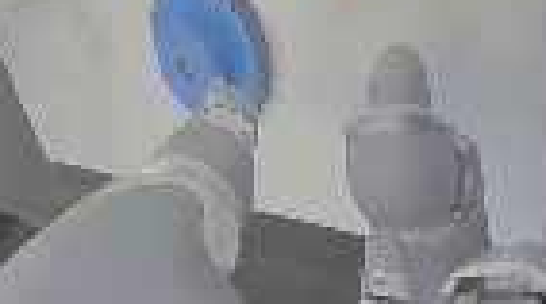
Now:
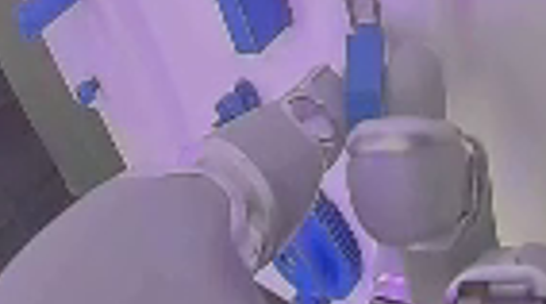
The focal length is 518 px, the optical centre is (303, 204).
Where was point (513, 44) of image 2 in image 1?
out of view
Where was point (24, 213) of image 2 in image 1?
out of view
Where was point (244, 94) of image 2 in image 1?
out of view
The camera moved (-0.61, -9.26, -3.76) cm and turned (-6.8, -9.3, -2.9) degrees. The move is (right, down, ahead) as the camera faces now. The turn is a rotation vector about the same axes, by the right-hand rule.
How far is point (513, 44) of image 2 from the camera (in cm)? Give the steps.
Same point in image 1: out of view, so can't triangulate
Depth by eye ~ 12.0 cm
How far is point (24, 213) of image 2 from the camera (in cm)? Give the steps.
Same point in image 1: out of view, so can't triangulate
Depth by eye ~ 123.5 cm
